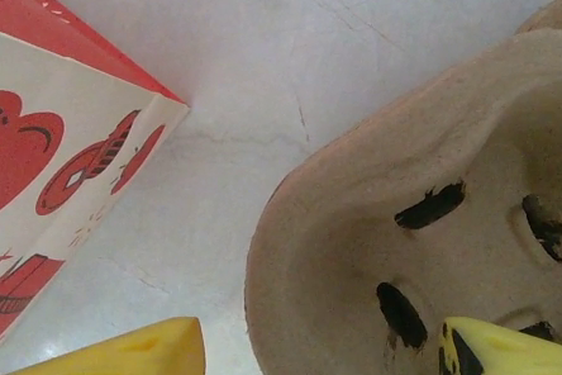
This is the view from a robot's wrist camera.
the moulded pulp cup tray located at [484, 180] horizontal side vs hand:
right
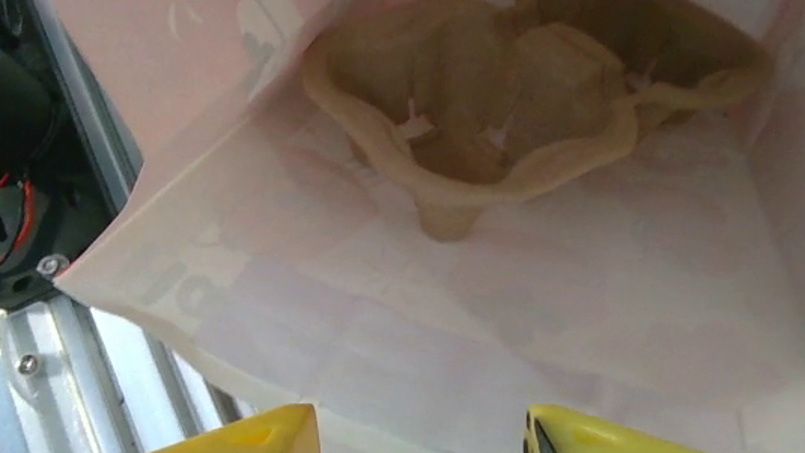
the cardboard cup carrier located at [510, 106] horizontal side vs hand:
right
